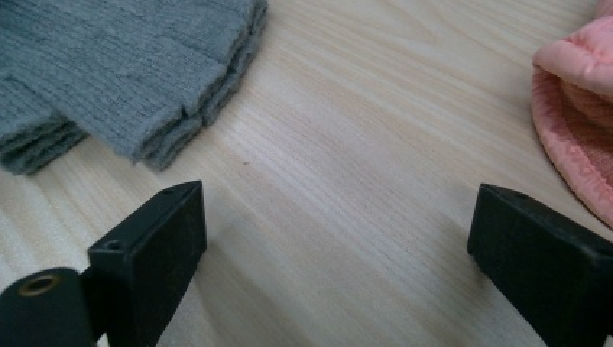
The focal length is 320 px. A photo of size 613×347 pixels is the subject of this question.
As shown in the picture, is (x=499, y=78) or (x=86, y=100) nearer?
(x=86, y=100)

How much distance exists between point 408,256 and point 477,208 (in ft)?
0.087

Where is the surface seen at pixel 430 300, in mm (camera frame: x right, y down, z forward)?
(37, 38, 93)

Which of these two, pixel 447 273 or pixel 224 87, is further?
pixel 224 87

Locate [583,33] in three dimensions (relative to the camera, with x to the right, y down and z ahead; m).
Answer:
(0.088, -0.044, 0.100)

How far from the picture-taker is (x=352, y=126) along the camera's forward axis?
123 mm

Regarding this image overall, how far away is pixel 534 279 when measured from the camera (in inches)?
2.60

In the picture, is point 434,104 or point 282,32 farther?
point 282,32

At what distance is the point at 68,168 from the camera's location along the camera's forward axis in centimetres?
11.5

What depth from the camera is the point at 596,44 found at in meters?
0.095

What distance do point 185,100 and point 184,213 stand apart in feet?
0.183

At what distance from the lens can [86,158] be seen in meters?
0.117

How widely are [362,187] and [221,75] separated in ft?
0.225

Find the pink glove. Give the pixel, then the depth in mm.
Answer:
(571, 109), 113 mm

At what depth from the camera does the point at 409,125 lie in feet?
0.405

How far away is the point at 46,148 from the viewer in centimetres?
11.4

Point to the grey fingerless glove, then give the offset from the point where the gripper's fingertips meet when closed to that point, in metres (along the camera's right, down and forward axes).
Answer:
(123, 71), offset (-0.076, -0.044, 0.002)

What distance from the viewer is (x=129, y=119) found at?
0.340ft

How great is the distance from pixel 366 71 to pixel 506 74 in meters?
0.061
